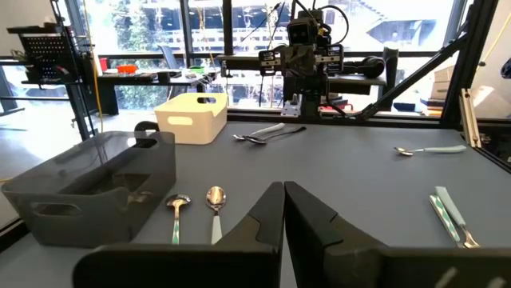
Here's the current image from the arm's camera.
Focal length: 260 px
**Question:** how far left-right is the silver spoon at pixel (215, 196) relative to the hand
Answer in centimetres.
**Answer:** 7.3 centimetres to the left

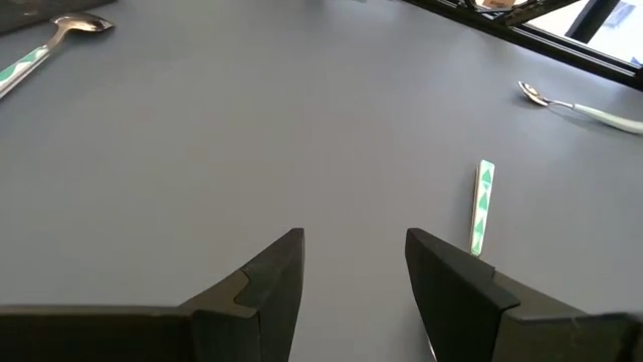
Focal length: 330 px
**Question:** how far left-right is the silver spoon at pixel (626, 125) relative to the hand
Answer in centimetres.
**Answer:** 33.3 centimetres to the right

